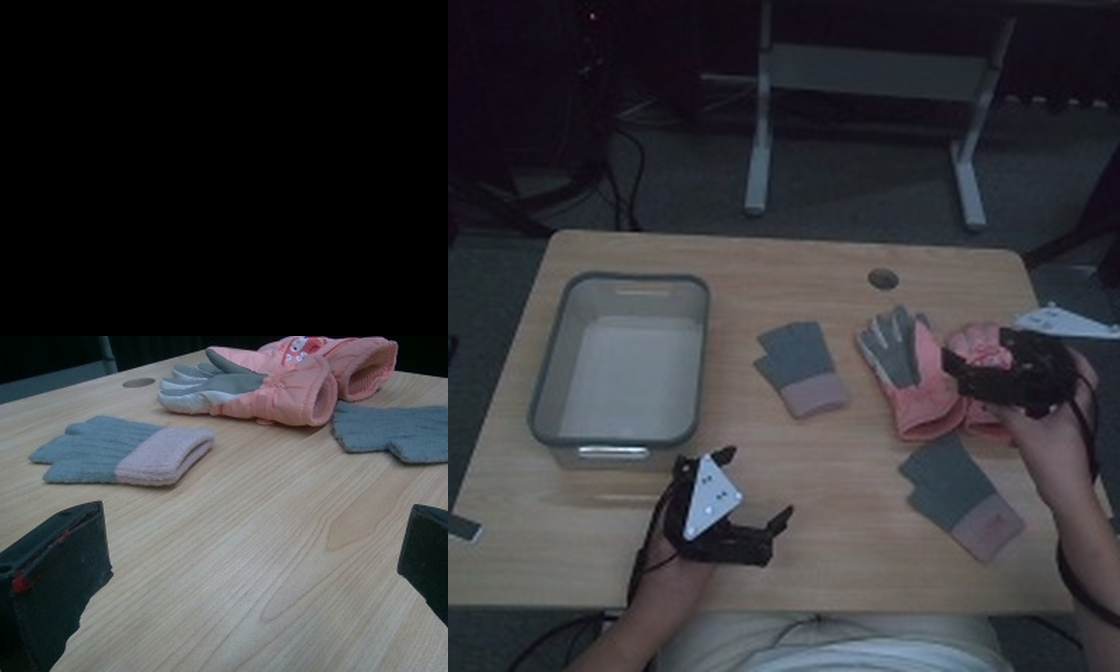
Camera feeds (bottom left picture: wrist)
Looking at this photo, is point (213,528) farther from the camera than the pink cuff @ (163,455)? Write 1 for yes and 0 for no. 0
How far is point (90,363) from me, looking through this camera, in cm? It's about 159.5 centimeters away.
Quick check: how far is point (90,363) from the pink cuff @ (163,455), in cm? It's about 166.3 centimeters.
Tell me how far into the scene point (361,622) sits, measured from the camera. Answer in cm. 13.7 centimeters.
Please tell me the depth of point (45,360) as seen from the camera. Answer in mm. Close to 1459 millimeters.
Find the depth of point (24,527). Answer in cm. Approximately 20.5 centimeters.
